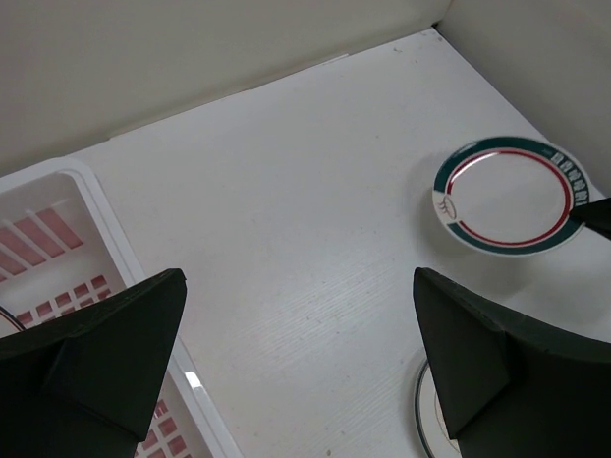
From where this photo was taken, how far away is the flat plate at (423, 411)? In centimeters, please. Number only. 41.7
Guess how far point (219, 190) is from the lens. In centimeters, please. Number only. 52.3
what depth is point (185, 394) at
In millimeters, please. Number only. 272
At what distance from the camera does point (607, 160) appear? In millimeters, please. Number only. 609
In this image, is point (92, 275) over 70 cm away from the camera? no
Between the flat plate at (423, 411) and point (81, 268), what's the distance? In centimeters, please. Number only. 41.7
